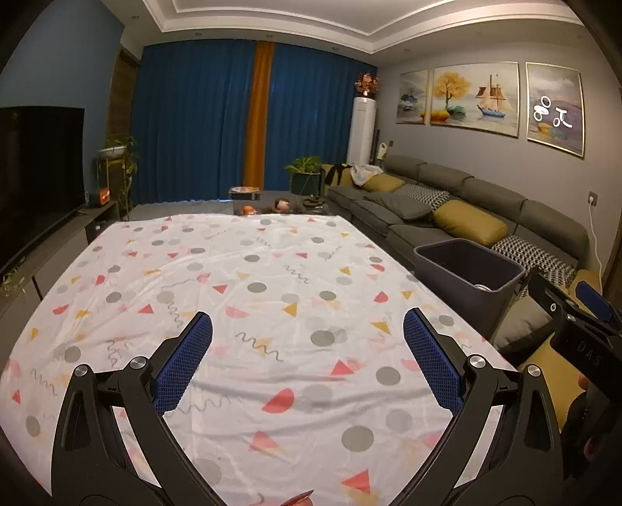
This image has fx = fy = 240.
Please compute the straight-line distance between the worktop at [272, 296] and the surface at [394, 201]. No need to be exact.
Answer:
The worktop at [272, 296] and the surface at [394, 201] sit about 76 inches from each other.
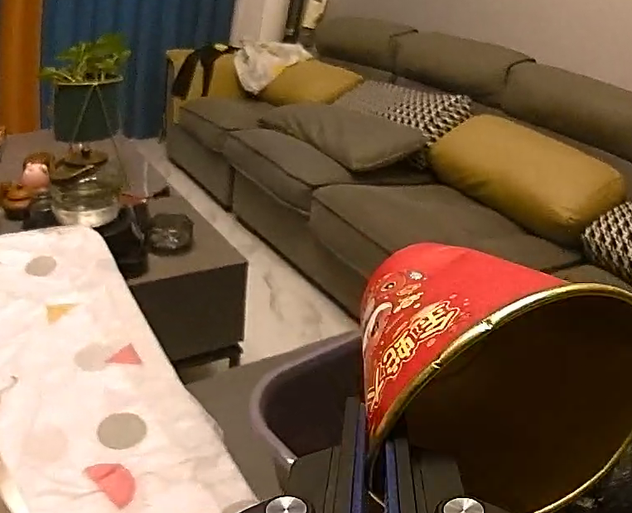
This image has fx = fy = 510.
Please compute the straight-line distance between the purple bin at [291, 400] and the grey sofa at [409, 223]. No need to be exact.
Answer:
The purple bin at [291, 400] and the grey sofa at [409, 223] sit about 44 inches from each other.
